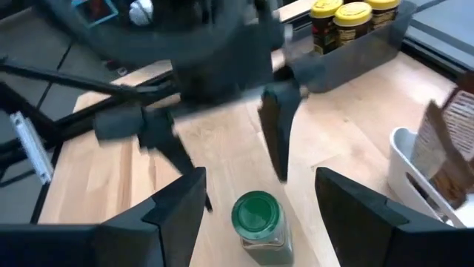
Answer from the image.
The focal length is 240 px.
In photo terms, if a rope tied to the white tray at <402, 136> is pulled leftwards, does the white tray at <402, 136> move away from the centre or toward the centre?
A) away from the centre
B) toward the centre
B) toward the centre
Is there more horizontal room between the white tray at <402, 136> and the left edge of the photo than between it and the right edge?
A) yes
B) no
A) yes
